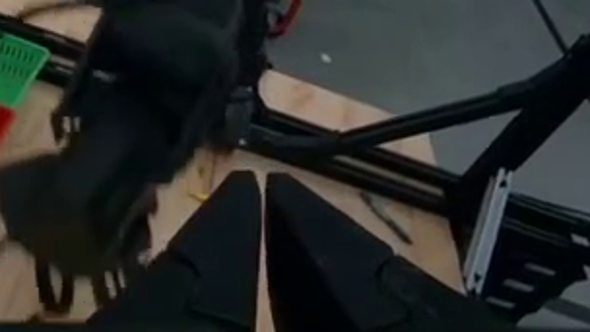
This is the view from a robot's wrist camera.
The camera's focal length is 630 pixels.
Input: I need to know which is nearer the camera, point (550, 162) or point (156, 6).
Output: Going with point (156, 6).
Input: From the camera, how far is point (486, 156)?
Output: 0.825 meters or so.
Input: Estimate how far from the lens point (202, 253) is.
Output: I'd estimate 0.075 meters.
Input: Report the point-to-point distance between point (35, 94) and point (585, 82).
Output: I get 0.617 meters.
Input: what depth is point (169, 294) at
Output: Depth: 0.065 meters.
Input: Where along the depth axis is point (585, 82), counting from the camera?
Output: I'd estimate 0.718 meters.
Input: What's the camera's distance to point (35, 94)?
Output: The camera is 0.704 meters from point (35, 94).
